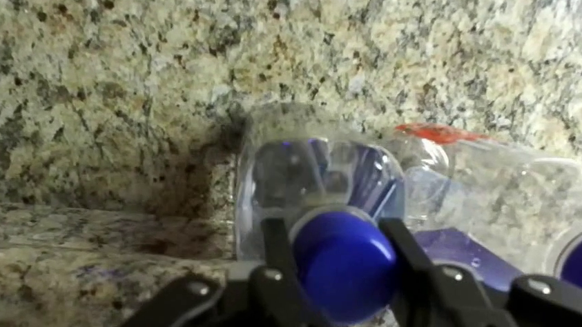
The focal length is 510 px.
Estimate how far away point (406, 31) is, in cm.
29.9
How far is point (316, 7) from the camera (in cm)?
29.0
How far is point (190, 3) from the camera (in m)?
0.284
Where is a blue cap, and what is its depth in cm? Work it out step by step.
Position in the image: (344, 254)
Edge pixels: (313, 217), (376, 311)
Apparent size = √((376 - 313)² + (311 - 217)²) = 113 px
Actual size ≈ 3.3 cm
Distance from the camera = focal length · actual size / apparent size = 510 · 3.3 / 113 = 14.9 cm
